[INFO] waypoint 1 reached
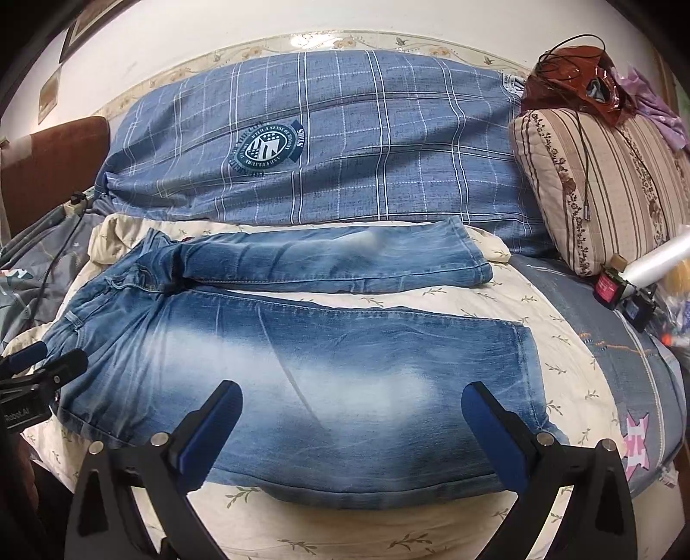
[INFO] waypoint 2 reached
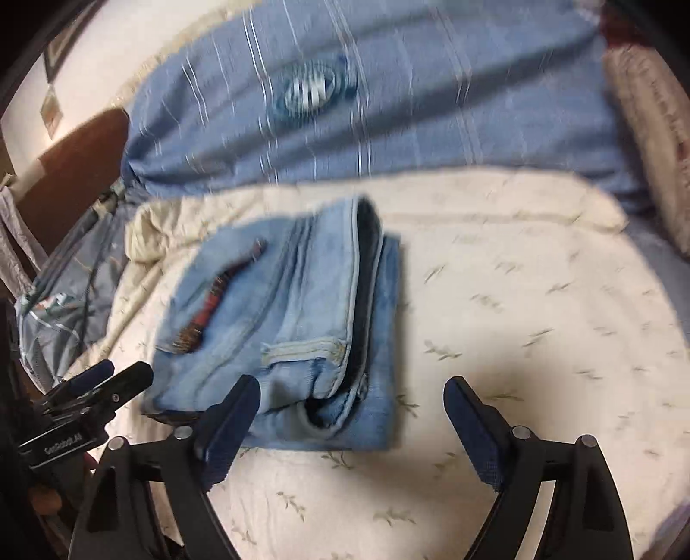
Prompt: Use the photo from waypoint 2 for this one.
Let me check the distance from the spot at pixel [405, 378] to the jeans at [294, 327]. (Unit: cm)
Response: around 8.1 cm

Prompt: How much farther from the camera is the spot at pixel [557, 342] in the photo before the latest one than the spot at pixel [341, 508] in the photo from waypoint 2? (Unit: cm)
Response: 9.5 cm

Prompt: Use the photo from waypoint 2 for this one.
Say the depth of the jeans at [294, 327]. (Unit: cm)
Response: around 14.8 cm

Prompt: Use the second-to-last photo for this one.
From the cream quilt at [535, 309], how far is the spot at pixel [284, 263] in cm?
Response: around 31.2 cm

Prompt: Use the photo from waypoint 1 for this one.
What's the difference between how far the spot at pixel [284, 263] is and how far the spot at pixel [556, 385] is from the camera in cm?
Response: around 11.4 cm

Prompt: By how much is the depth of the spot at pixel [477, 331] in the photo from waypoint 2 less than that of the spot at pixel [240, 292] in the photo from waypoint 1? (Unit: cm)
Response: 10.8 cm

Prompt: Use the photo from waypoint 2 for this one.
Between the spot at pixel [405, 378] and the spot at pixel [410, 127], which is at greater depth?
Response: the spot at pixel [410, 127]

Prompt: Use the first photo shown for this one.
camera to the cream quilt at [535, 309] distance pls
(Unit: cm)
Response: around 26.8 cm

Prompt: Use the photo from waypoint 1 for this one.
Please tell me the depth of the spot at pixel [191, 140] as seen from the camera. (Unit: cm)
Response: around 44.6 cm

